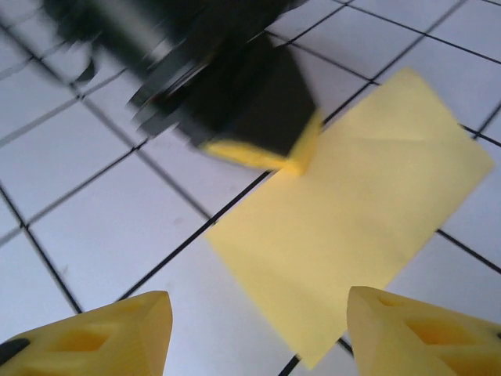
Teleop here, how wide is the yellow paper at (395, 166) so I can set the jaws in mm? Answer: Around 98 mm.
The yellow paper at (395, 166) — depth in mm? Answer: Around 236 mm.
